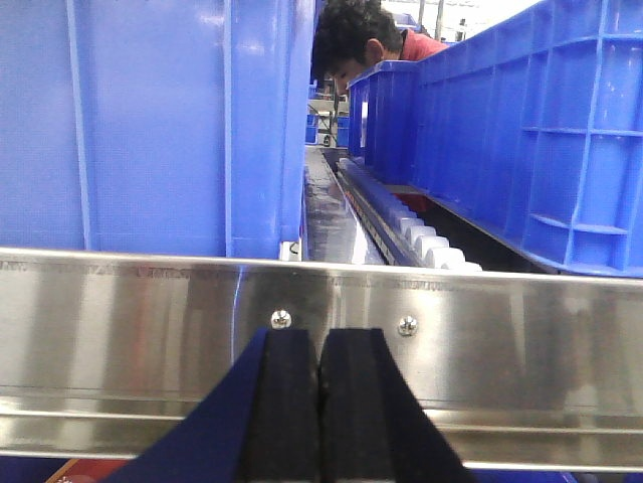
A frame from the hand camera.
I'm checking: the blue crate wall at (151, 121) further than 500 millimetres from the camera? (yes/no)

No

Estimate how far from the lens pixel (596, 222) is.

277 millimetres

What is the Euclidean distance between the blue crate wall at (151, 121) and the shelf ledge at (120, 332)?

96 millimetres

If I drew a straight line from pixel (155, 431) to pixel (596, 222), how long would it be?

259 millimetres

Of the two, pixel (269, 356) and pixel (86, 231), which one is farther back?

Pixel (86, 231)

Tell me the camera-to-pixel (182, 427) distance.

77 millimetres

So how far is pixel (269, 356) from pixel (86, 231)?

177 millimetres

